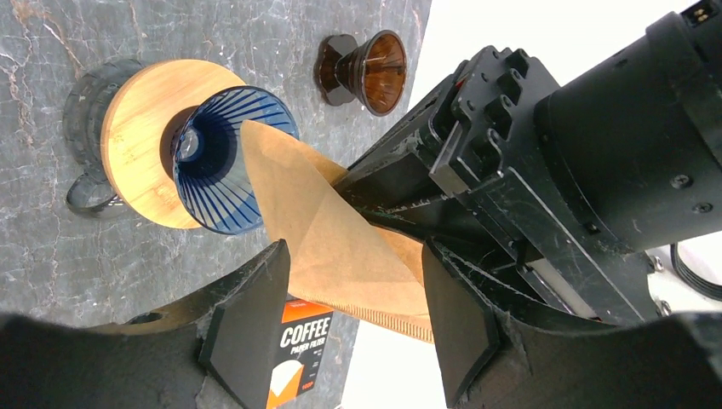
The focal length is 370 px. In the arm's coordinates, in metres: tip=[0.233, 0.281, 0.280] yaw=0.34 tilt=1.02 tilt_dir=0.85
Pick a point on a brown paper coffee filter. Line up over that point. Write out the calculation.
Brown paper coffee filter: at (354, 260)
Where the gripper would land: (146, 167)
Error right in the image ≈ 0.015 m
Error up in the image ≈ -0.019 m
Image right, in the arm's axes = (cos(yaw), sin(yaw)) = (cos(0.34), sin(0.34)) = (0.943, 0.333)
Image up, in the arm's axes = (-sin(yaw), cos(yaw)) = (-0.333, 0.943)
Move = error right × image right + error up × image up = 0.015 × (0.943, 0.333) + (-0.019) × (-0.333, 0.943) = (0.020, -0.013) m
Target = tip + move = (0.233, 0.281) + (0.020, -0.013) = (0.253, 0.268) m
Distance to move = √(0.020² + (-0.013)²) = 0.024 m
Lined up before moving (within 0.02 m)? 0.024 ≥ 0.02, so no
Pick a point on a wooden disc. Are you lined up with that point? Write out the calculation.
Wooden disc: at (157, 100)
Where the gripper would land: (146, 167)
Error right in the image ≈ 0.016 m
Error up in the image ≈ 0.040 m
Image right, in the arm's axes = (cos(yaw), sin(yaw)) = (cos(0.34), sin(0.34)) = (0.943, 0.333)
Image up, in the arm's axes = (-sin(yaw), cos(yaw)) = (-0.333, 0.943)
Move = error right × image right + error up × image up = 0.016 × (0.943, 0.333) + 0.040 × (-0.333, 0.943) = (0.002, 0.043) m
Target = tip + move = (0.233, 0.281) + (0.002, 0.043) = (0.235, 0.324) m
Distance to move = √(0.002² + 0.043²) = 0.043 m
Lined up (within 0.02 m)? 0.043 ≥ 0.02, so no
